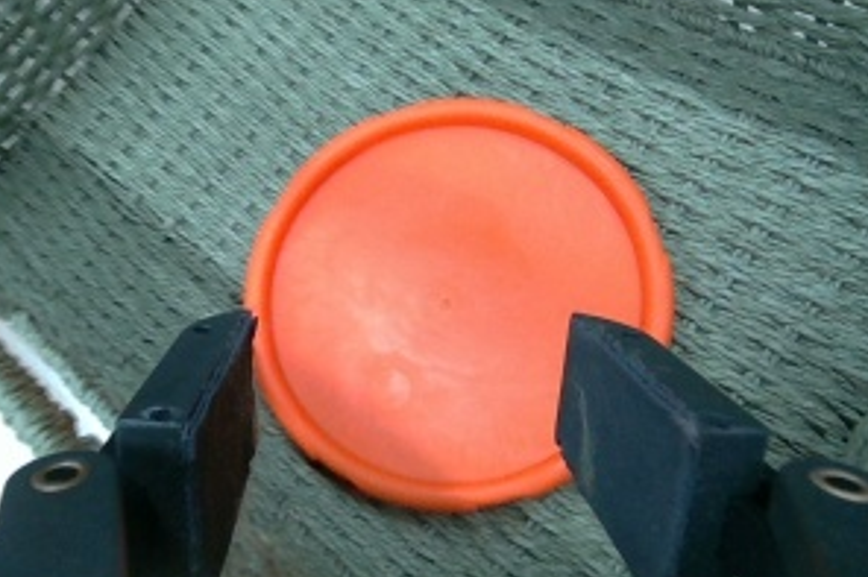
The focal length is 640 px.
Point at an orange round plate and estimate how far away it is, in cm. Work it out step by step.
Location: (458, 300)
Endpoints: (329, 467), (576, 129)
Apparent span = sqrt((576 - 329)**2 + (467 - 129)**2) = 419 px
Real span ~ 15.2 cm
Depth = focal length * real span / apparent span = 640 * 15.2 / 419 = 23.2 cm
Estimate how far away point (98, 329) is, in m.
0.290
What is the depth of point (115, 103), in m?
0.331
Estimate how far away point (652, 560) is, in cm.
7.7
